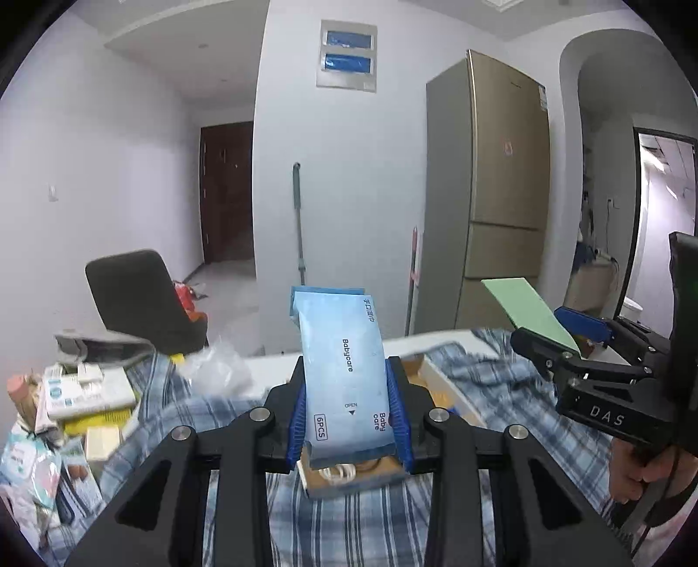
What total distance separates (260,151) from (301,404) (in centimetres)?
139.3

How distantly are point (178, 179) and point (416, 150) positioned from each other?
287.2 centimetres

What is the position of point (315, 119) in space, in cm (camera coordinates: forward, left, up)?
(115.9, 17.2, 90.0)

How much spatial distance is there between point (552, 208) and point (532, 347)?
163.6 cm

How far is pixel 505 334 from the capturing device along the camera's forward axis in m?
0.572

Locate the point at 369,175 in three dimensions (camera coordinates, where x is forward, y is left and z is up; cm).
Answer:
(132.0, -10.9, 63.2)

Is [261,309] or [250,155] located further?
[250,155]

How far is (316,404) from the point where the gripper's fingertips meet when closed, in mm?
40

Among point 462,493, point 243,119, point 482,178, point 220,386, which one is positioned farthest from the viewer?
point 243,119

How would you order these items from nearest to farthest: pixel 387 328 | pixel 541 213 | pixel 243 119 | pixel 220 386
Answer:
pixel 220 386, pixel 541 213, pixel 387 328, pixel 243 119

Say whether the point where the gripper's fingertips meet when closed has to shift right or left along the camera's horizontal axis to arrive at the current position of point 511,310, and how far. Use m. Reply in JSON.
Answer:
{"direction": "right", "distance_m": 0.120}

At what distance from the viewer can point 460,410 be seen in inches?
13.29

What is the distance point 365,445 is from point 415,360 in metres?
0.368

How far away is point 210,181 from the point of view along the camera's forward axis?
3.335m

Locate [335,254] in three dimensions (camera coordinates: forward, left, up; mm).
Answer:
(1438, 70, 216)

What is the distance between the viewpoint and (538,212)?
3.383 ft

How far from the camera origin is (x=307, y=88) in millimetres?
1081

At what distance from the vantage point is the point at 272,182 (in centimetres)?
124.0

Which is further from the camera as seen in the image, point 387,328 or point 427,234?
point 387,328

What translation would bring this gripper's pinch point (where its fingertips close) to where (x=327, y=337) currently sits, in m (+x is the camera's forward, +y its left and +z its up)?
(-0.020, 0.008, 0.017)

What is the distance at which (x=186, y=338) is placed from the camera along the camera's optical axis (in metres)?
0.920

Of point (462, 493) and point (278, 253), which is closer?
point (462, 493)

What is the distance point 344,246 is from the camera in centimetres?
143.3

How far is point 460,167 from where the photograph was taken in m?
1.020

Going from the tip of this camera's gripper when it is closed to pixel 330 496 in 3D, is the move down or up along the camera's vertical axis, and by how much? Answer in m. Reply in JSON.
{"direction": "down", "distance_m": 0.186}

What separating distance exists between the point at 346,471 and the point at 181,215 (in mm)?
3538

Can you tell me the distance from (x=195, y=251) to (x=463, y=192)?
11.790 feet
